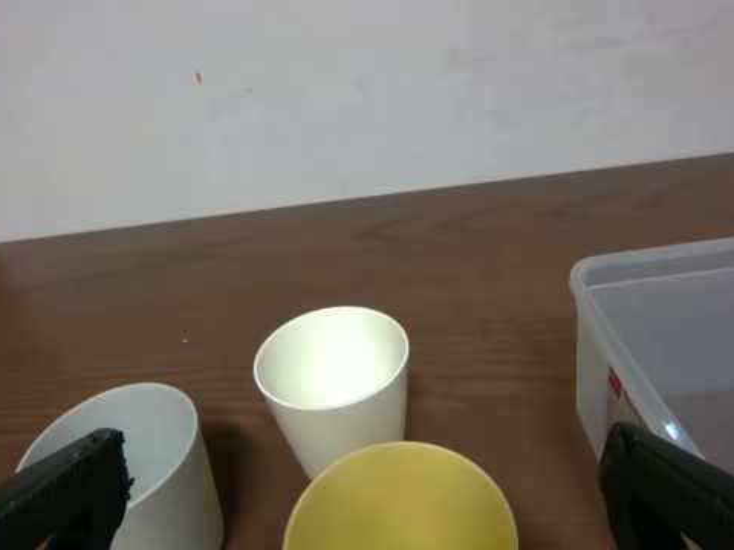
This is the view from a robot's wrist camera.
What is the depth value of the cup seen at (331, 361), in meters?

0.294 metres.

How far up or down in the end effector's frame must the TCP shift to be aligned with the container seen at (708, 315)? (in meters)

Down: 0.066 metres.

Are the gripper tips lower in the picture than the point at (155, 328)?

Yes.

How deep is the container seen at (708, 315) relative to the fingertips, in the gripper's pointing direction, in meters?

0.163 metres.

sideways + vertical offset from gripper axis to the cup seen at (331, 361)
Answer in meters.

Left: 0.013 metres / down: 0.103 metres.

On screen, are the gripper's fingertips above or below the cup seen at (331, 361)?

Below.

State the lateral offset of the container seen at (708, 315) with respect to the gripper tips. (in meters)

Right: 0.195 metres.

